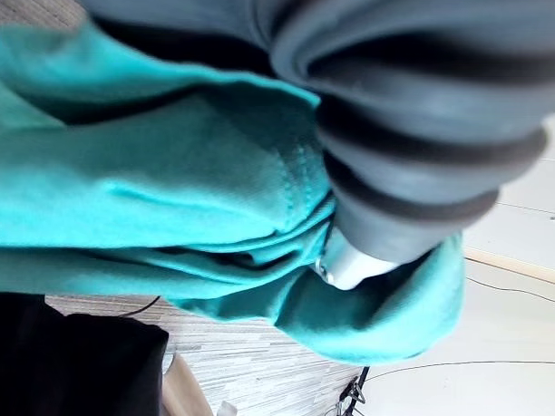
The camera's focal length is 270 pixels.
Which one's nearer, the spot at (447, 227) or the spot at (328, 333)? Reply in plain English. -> Measured from the camera, the closer of the spot at (447, 227) and the spot at (328, 333) is the spot at (447, 227).
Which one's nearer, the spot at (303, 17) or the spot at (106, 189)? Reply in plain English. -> Measured from the camera, the closer of the spot at (303, 17) and the spot at (106, 189) is the spot at (303, 17).
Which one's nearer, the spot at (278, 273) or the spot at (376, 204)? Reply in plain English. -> Measured from the camera, the closer of the spot at (278, 273) and the spot at (376, 204) is the spot at (376, 204).
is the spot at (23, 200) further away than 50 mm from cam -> Yes
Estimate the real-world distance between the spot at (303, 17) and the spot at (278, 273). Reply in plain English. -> The spot at (278, 273) lies at a distance from the spot at (303, 17) of about 65 mm.
